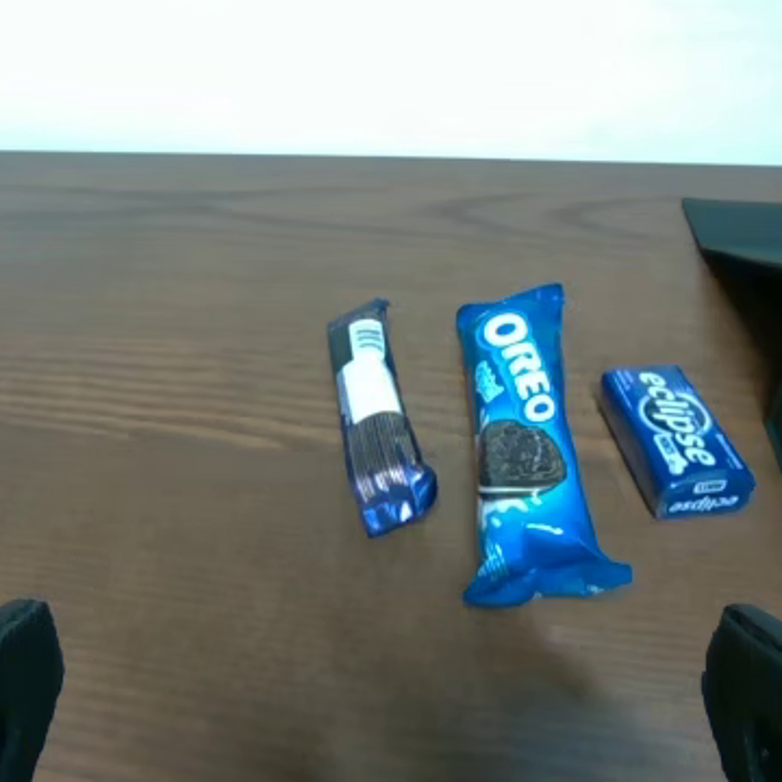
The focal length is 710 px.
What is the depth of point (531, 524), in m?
0.25
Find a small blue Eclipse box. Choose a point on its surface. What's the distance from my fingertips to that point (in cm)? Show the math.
Where the fingertips would meet: at (369, 641), depth ~ 9.5 cm
Small blue Eclipse box: at (691, 474), depth ~ 28.6 cm
Forward = object depth - fingertip depth = 28.6 - 9.5 = 19.1 cm
Right of the fingertips ~ 12.9 cm
Down from the fingertips ~ 0.0 cm
Total distance = sqrt(forward**2 + right**2 + down**2) = sqrt(19.1**2 + 12.9**2 + 0.0**2) = 23.0 cm
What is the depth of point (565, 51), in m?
0.55
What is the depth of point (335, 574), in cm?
28.1
